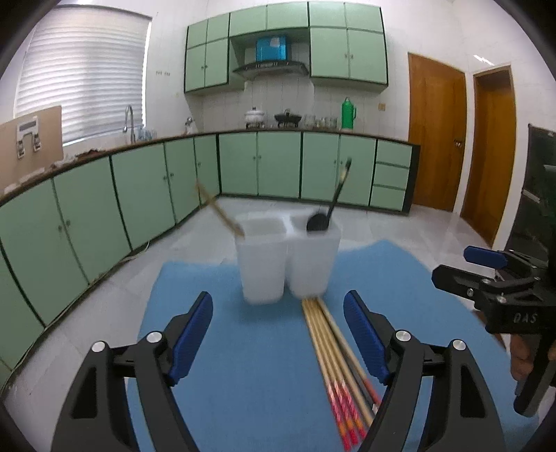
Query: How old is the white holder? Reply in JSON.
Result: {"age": null, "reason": "can't tell from the photo"}
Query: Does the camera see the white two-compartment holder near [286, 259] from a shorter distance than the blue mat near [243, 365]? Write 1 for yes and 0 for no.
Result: 0
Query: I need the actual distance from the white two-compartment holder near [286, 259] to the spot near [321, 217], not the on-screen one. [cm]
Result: The 3D distance between the white two-compartment holder near [286, 259] and the spot near [321, 217] comes to 8.7 cm.
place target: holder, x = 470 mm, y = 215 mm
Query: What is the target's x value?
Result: The target's x value is 470 mm.
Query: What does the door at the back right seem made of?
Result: Brown wood
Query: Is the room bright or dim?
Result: Brightly lit
